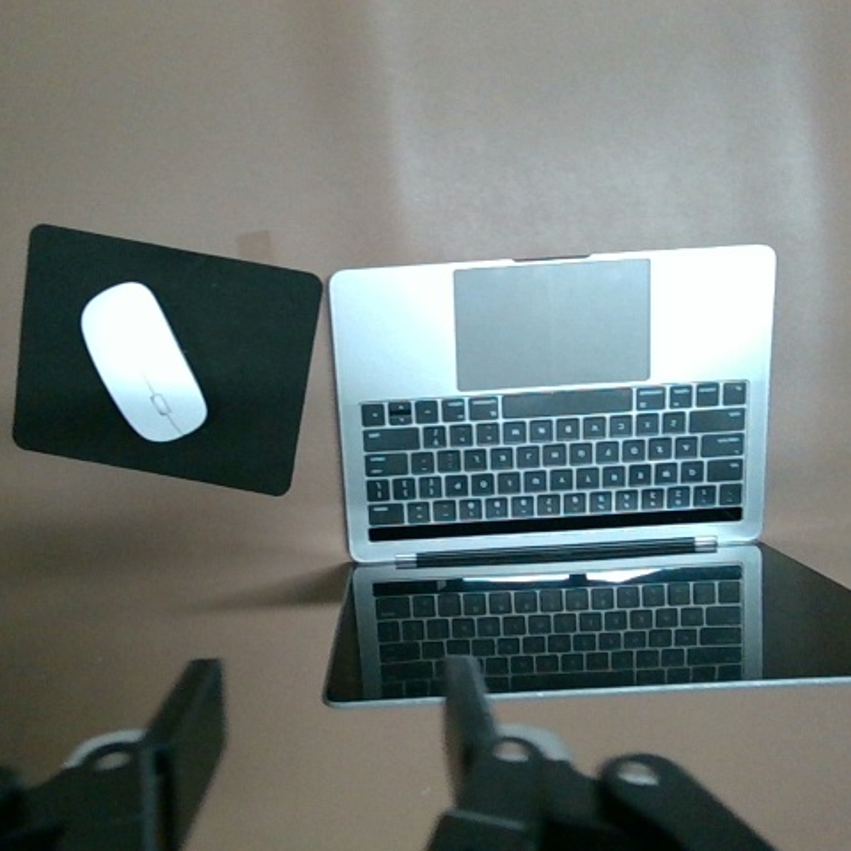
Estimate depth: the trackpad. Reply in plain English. Approximately 18.5 inches.
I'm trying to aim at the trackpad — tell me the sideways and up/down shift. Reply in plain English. It needs 4.7 inches to the right and 4.3 inches up.
